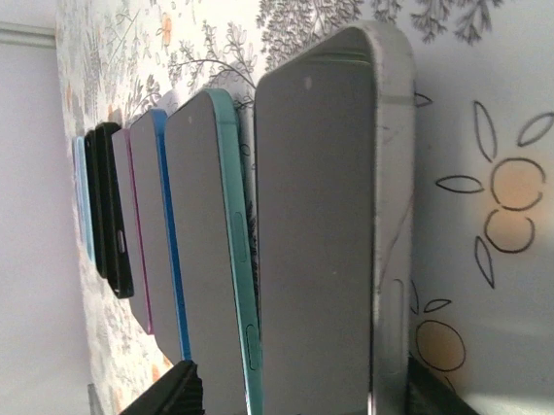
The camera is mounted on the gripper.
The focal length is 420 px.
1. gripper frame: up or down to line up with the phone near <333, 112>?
Up.
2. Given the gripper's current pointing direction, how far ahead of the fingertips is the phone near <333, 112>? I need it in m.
0.015m.
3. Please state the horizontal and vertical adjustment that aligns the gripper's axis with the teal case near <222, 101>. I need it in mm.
Left 29mm, up 52mm.
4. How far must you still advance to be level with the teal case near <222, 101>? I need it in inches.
3.1in.
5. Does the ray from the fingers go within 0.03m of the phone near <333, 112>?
No.
